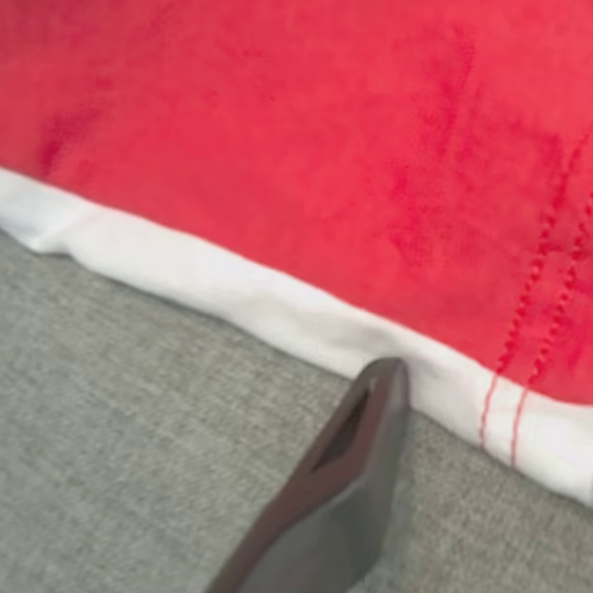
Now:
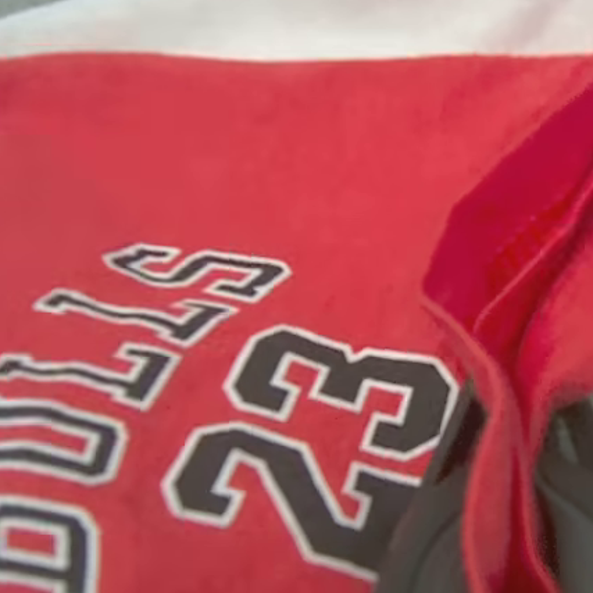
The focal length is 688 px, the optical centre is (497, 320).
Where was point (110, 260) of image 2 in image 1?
out of view
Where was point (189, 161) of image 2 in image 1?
out of view
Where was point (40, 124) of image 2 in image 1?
out of view
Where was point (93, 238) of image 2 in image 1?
out of view
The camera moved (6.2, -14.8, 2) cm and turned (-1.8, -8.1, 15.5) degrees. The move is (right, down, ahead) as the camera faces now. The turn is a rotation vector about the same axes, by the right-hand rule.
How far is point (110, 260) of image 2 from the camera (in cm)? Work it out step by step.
Same point in image 1: out of view, so can't triangulate
Estimated depth ≈ 13.8 cm
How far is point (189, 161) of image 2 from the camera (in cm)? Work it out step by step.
Same point in image 1: out of view, so can't triangulate
Estimated depth ≈ 14.4 cm
